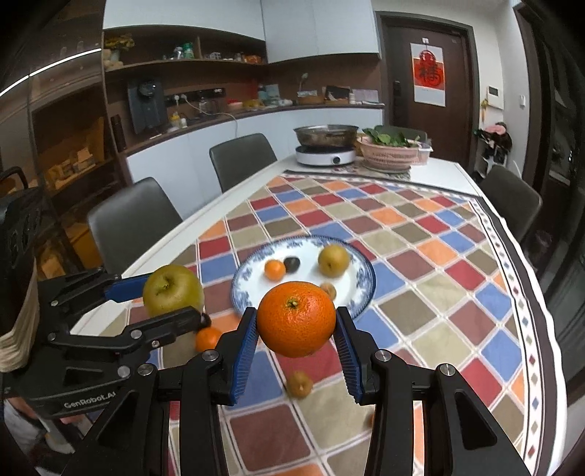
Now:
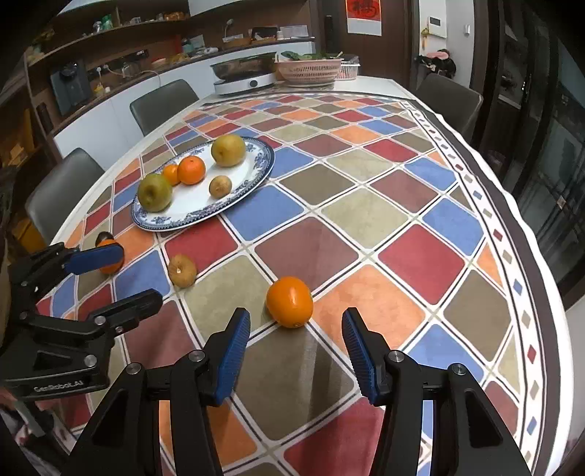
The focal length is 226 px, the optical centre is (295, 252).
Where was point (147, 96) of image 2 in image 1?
[227, 145]
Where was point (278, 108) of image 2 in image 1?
[364, 200]
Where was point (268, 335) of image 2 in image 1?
[365, 440]
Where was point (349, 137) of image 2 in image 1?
[432, 256]
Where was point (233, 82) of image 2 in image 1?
[317, 155]
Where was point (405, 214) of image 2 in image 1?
[469, 348]
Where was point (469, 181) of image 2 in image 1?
[521, 307]
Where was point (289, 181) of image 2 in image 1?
[386, 307]
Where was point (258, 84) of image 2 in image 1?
[340, 162]
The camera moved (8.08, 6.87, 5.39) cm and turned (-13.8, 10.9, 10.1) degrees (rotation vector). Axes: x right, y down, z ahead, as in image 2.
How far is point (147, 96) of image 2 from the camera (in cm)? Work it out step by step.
In image 1: (227, 145)
Lens distortion: too large to triangulate
Depth ≈ 63.6 cm
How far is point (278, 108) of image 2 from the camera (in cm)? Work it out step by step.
In image 1: (364, 200)
Lens distortion: too large to triangulate
Depth ≈ 47.2 cm
